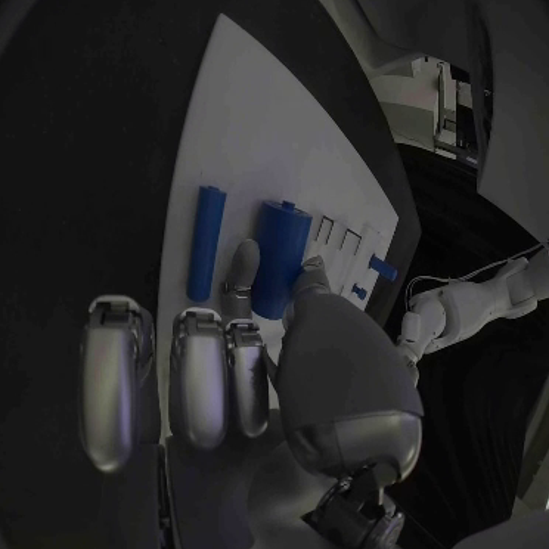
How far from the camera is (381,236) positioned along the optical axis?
299 mm

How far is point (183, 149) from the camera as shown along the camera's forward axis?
87 mm

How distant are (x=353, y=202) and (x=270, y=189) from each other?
120 mm

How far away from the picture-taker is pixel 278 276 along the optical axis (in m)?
0.127

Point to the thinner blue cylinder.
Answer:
[205,242]

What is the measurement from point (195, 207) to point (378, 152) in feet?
0.761

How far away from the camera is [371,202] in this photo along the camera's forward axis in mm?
240

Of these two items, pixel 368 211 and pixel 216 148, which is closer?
pixel 216 148

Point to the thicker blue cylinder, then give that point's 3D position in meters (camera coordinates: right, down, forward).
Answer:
(276, 276), at (0.001, 0.001, 0.127)

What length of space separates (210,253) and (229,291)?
0.028 m

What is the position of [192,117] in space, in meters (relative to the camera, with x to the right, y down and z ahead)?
(-0.040, -0.064, 0.084)

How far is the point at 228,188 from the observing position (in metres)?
0.111

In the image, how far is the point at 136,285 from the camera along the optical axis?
0.095 metres

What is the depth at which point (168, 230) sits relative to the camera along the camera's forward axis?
95 millimetres

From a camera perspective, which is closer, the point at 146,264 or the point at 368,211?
the point at 146,264

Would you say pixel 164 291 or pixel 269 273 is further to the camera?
pixel 269 273

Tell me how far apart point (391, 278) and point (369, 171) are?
126 mm

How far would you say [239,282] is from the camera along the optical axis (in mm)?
123

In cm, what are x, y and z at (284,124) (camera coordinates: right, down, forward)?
(0.7, -8.1, 12.2)
